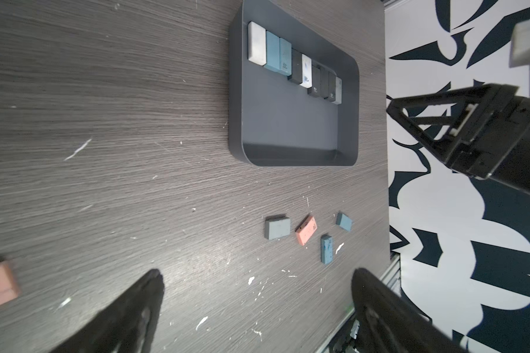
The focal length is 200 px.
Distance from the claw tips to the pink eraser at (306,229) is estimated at 0.264 metres.
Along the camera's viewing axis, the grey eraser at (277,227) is 0.294 metres out.
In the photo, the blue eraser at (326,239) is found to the right of the gripper.
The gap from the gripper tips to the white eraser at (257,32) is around 0.273 metres.
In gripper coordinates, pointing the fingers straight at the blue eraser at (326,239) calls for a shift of 0.139 metres right and 0.195 metres down.
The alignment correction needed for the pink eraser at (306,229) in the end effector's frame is 0.091 metres right and 0.151 metres down.
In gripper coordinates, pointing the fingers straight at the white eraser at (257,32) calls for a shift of 0.005 metres right and 0.122 metres up.
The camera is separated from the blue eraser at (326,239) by 0.379 metres.
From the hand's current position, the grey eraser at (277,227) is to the right.
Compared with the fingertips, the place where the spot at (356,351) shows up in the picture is lower.
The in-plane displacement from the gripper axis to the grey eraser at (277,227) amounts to 0.035 metres right and 0.116 metres down.
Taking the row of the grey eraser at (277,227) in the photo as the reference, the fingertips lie below it.
